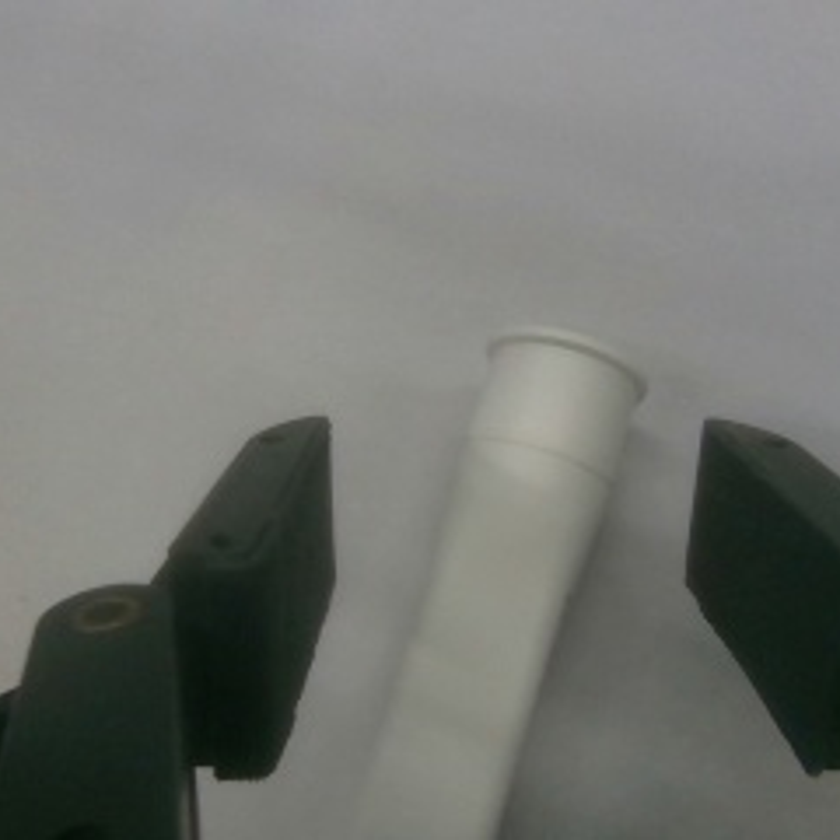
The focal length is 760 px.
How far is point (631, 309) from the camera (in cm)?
14.3
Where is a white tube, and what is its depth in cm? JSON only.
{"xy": [565, 390], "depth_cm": 11.2}
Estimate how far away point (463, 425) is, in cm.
13.9
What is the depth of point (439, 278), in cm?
15.0
